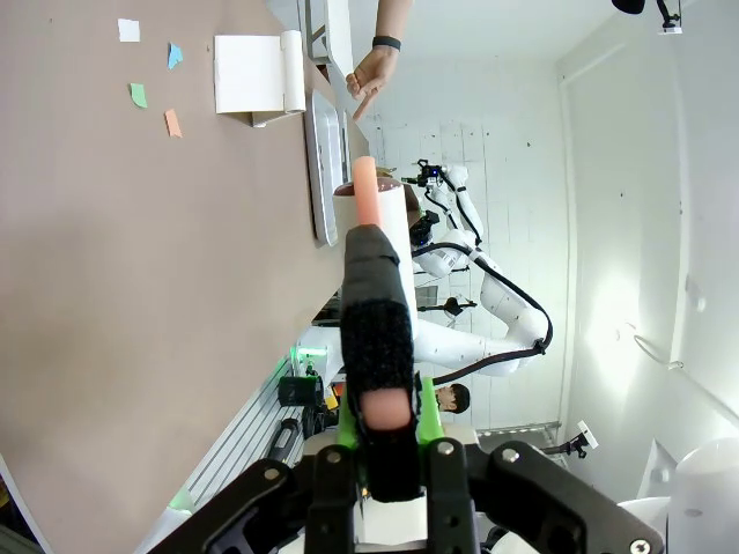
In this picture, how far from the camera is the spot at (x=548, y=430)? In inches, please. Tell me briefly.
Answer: Relative to the camera, the spot at (x=548, y=430) sits at a depth of 174.1 inches.
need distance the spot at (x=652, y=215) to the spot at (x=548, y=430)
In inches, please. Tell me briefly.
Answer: distance from the spot at (x=652, y=215) to the spot at (x=548, y=430) is roughly 119.9 inches
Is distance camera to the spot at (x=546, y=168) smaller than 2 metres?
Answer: no
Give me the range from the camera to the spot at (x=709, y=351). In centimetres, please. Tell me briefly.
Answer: The z-distance from the camera to the spot at (x=709, y=351) is 179.3 centimetres.
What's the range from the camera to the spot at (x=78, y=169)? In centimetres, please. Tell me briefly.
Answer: The camera is separated from the spot at (x=78, y=169) by 23.0 centimetres.
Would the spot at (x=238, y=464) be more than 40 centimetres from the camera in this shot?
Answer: yes
